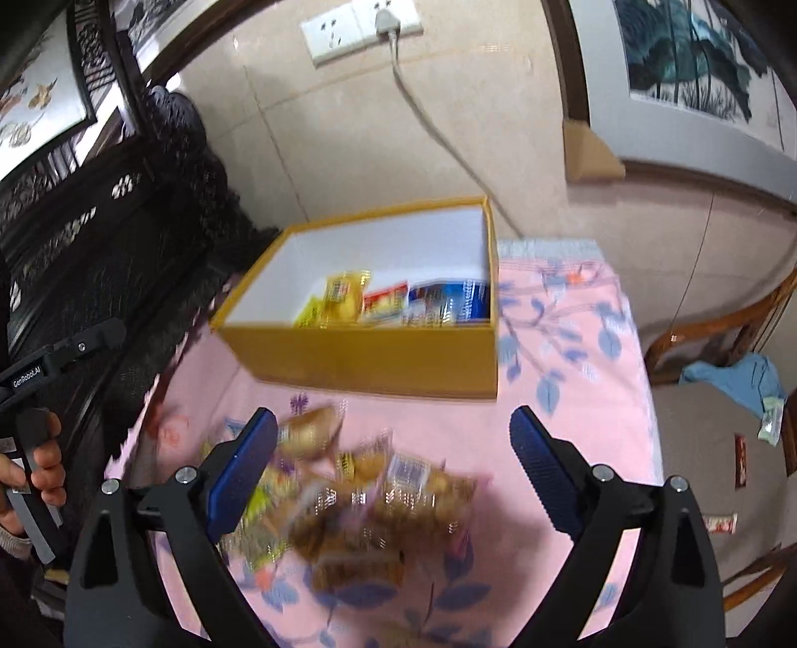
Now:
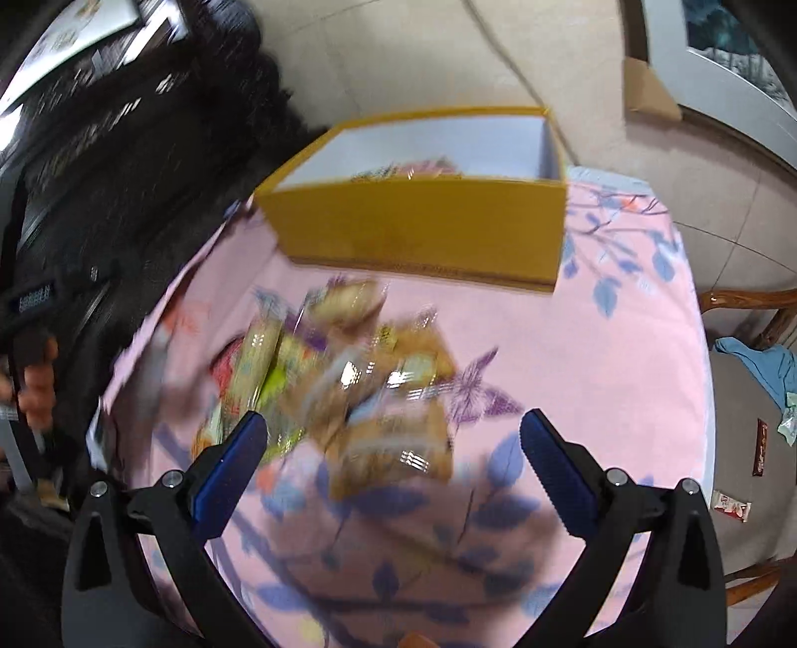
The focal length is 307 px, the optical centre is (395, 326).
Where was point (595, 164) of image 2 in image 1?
[539, 233]
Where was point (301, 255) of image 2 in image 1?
[263, 374]
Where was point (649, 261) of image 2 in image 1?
[595, 342]
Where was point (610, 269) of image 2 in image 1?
[554, 362]
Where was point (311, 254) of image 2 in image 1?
[272, 375]
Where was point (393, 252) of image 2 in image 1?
[345, 378]
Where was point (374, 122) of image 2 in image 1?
[319, 226]
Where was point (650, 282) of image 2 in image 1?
[595, 368]
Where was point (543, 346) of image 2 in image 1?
[487, 454]
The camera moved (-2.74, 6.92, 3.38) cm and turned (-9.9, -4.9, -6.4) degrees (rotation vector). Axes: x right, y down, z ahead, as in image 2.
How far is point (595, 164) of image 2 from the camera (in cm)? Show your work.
Match in image 1: (539, 233)
Lens distortion: too large to triangulate
Depth by eye ≈ 38.4 cm
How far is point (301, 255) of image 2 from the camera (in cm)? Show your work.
Match in image 1: (263, 374)
Lens distortion: too large to triangulate
Depth by eye ≈ 37.1 cm
